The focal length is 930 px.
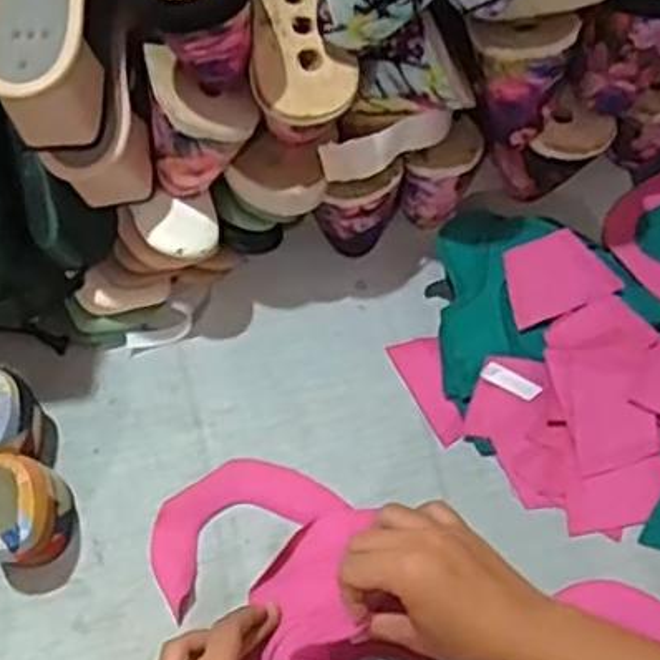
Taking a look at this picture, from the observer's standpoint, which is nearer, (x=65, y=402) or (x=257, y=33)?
(x=257, y=33)

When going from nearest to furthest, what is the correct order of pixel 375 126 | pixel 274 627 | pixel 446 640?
pixel 446 640
pixel 274 627
pixel 375 126

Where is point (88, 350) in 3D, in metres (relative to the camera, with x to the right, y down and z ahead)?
(-0.167, 0.016, 0.645)

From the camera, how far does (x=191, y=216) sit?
59.4cm

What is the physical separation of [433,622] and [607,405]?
0.214 meters

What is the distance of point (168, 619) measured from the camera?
0.549 metres

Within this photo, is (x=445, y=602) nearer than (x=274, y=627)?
Yes

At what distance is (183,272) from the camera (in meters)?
0.656

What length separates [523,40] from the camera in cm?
55.6

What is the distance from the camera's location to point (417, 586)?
46.9cm

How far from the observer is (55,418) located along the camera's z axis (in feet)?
2.044

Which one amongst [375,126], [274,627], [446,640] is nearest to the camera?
[446,640]

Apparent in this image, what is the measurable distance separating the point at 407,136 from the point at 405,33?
57 millimetres

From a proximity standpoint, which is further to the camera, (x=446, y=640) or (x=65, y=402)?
(x=65, y=402)

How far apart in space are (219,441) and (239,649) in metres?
0.159

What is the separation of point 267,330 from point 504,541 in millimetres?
214

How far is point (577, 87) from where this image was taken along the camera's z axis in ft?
2.103

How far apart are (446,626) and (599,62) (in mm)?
364

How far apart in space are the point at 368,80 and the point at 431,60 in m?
0.043

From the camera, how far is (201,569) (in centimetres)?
56.3

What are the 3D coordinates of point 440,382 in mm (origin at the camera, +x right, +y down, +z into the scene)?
(73, 37, 626)

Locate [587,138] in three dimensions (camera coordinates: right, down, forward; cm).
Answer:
(16.6, -12.0, 62.5)

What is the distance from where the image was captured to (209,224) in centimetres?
59.5
